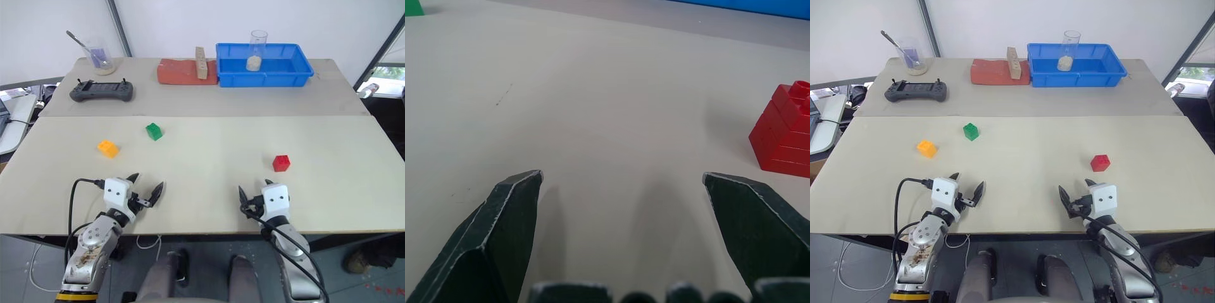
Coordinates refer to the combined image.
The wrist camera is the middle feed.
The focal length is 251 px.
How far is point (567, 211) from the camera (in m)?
0.111
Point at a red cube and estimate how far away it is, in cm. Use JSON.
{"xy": [785, 138], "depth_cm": 12.6}
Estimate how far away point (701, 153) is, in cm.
14.6
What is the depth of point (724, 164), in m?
0.140
